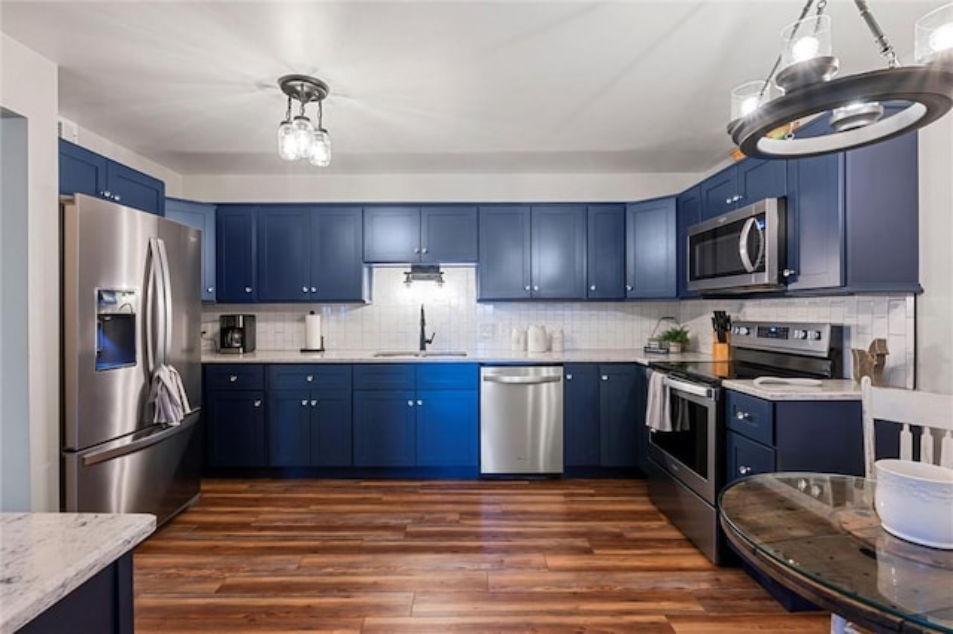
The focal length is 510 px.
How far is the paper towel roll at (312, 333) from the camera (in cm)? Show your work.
Opposite edges: (313, 310), (313, 351)
Actual span ≈ 33.9 cm
Span in the image = 351 − 310 = 41 px
Depth = focal length × actual span / span in the image = 510 × 33.9 / 41 = 421.7 cm
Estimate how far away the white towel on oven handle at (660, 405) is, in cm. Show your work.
Opposite edges: (658, 371), (658, 431)
Actual span ≈ 36.1 cm
Span in the image = 431 − 371 = 60 px
Depth = focal length × actual span / span in the image = 510 × 36.1 / 60 = 306.9 cm
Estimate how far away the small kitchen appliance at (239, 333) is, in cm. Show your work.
Opposite edges: (237, 314), (237, 353)
Actual span ≈ 31.6 cm
Span in the image = 353 − 314 = 39 px
Depth = focal length × actual span / span in the image = 510 × 31.6 / 39 = 413.2 cm
